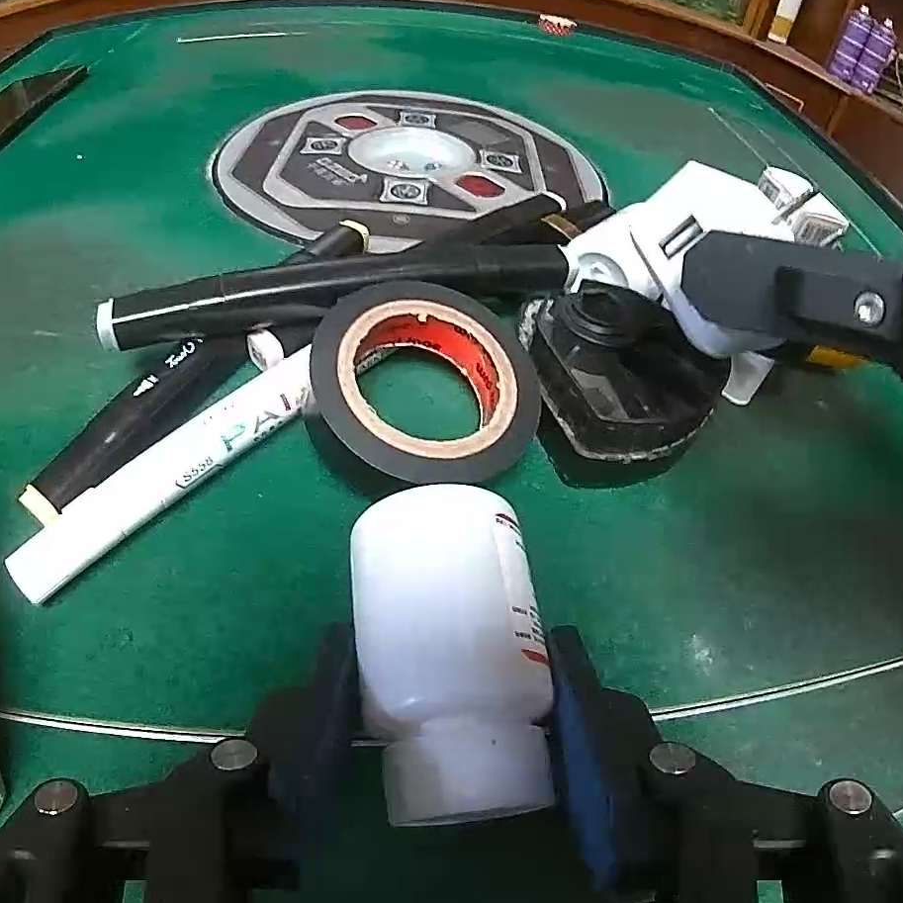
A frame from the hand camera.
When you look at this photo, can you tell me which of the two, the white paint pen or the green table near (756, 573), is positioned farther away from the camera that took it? green table
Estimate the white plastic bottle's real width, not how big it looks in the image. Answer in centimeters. 3.3
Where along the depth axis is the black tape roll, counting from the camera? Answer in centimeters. 17.7
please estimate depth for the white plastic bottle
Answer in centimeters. 10.0
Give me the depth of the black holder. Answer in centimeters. 16.0
